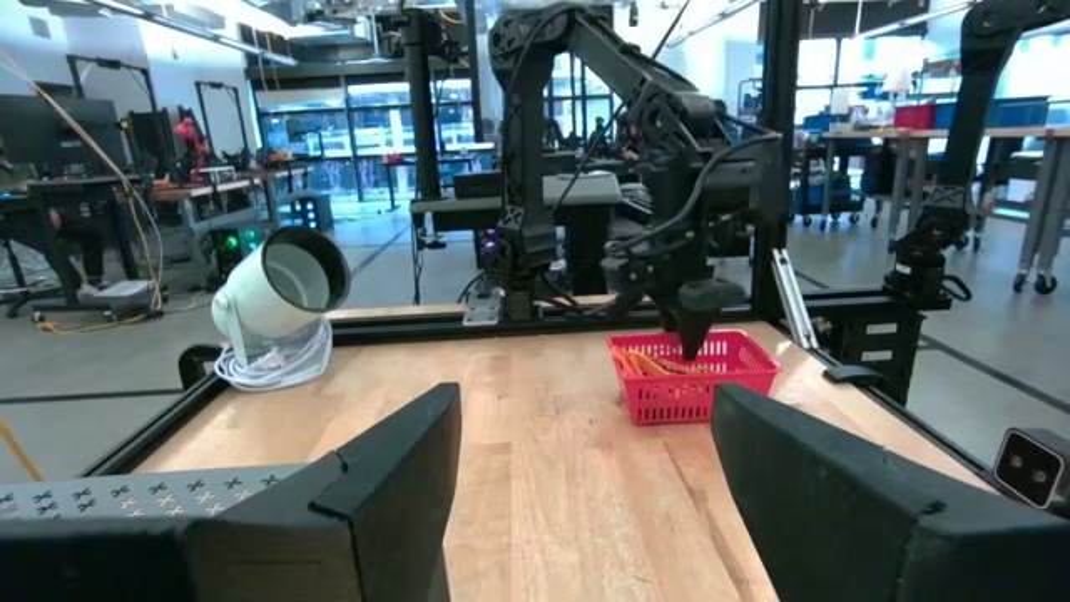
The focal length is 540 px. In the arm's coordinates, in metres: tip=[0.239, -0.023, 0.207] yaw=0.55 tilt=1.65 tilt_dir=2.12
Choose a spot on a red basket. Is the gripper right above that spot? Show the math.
Red basket: at (666, 400)
Spot straight below the gripper: below the image
Offset right in the image: about 0.102 m
Offset up in the image: about 0.383 m
Image right, in the arm's axes = (cos(yaw), sin(yaw)) = (cos(0.55), sin(0.55)) = (0.853, 0.523)
Image up, in the arm's axes = (-sin(yaw), cos(yaw)) = (-0.523, 0.853)
Move = offset right * image right + offset up * image up = 0.102 * (0.853, 0.523) + 0.383 * (-0.523, 0.853) = (-0.113, 0.380) m
New position = tip + move = (0.239, -0.023) + (-0.113, 0.380) = (0.126, 0.357) m
Distance to move = sqrt((-0.113)^2 + 0.380^2) = 0.396 m
Lined up (within 0.02 m)? 0.396 >= 0.02, so no
